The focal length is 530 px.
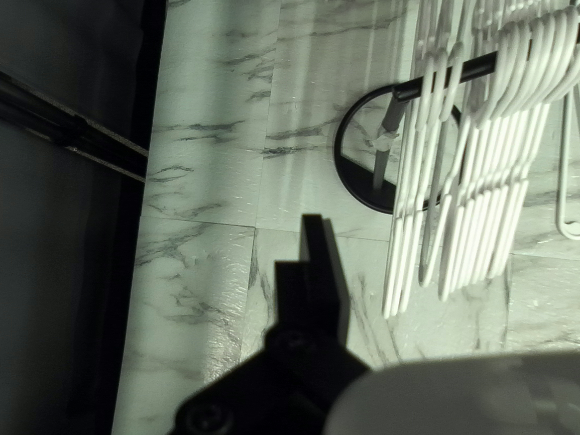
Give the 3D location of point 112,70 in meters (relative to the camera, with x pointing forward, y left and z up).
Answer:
(0.820, 0.267, 0.221)

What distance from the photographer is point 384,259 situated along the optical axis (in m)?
0.667

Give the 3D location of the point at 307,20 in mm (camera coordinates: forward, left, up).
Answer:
(718, -21, 252)

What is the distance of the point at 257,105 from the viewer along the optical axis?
712 millimetres

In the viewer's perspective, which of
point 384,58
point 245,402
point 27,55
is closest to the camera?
point 245,402

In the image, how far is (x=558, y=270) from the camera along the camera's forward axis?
0.639 metres

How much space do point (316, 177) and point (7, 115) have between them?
1.206 ft

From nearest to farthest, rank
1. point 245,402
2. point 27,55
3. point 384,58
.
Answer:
point 245,402 < point 27,55 < point 384,58

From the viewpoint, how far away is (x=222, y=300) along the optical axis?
0.685 metres

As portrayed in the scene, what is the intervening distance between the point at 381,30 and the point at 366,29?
0.019m

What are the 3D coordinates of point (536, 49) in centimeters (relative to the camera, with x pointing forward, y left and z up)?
(32.6, -14.0, 9.5)

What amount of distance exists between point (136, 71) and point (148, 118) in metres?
0.181

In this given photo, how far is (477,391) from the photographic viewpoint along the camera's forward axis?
0.078m

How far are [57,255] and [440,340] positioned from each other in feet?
1.655

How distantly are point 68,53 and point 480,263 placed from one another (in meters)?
0.570

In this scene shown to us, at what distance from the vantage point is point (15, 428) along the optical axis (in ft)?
2.091

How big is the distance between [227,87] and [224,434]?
666mm

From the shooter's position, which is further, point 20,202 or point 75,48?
point 75,48

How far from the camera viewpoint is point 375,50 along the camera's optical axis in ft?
2.299

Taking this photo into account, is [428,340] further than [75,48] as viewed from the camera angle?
No

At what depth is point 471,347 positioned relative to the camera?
641 millimetres

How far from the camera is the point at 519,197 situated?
42.7 cm

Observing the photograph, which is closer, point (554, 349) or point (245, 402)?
point (245, 402)
